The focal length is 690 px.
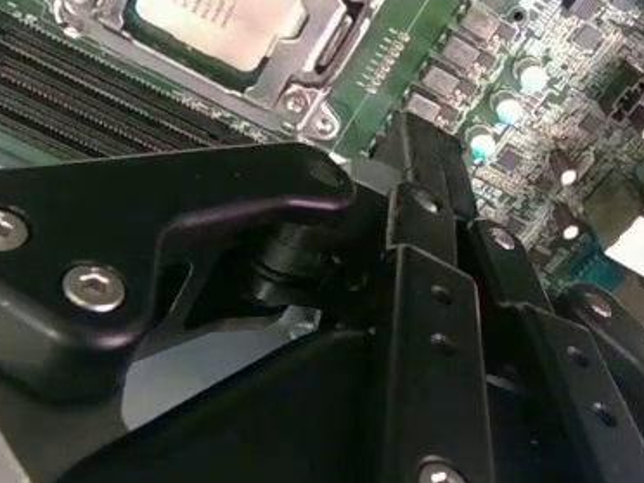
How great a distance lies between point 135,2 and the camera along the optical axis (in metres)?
0.20

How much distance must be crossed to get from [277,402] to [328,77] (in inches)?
5.88

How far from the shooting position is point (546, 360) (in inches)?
3.52

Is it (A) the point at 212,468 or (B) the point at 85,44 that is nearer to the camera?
(A) the point at 212,468

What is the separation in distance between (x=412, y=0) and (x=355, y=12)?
18 mm

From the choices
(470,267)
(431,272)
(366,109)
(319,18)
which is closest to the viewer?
(431,272)

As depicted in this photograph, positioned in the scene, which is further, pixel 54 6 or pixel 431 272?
pixel 54 6

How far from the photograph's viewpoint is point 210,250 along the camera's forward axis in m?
0.10

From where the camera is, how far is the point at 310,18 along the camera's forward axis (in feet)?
0.64

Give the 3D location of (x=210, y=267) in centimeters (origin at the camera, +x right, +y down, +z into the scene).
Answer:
(-1.5, 0.4, 9.8)

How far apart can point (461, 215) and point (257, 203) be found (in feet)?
0.16

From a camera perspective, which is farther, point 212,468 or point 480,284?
point 480,284

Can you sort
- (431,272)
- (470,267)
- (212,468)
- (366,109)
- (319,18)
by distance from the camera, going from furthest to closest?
1. (366,109)
2. (319,18)
3. (470,267)
4. (431,272)
5. (212,468)

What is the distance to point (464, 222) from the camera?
0.421 feet

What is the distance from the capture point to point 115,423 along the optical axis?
73mm

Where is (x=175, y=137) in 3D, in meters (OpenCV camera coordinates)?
(-0.048, -0.034, 0.228)

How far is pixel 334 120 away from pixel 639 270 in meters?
0.11

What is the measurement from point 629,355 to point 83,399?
78mm

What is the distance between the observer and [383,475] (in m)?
0.06

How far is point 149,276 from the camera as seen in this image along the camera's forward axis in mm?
77

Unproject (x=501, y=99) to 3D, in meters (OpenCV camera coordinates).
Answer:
(0.056, -0.044, 0.207)

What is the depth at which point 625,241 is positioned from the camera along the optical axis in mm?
206
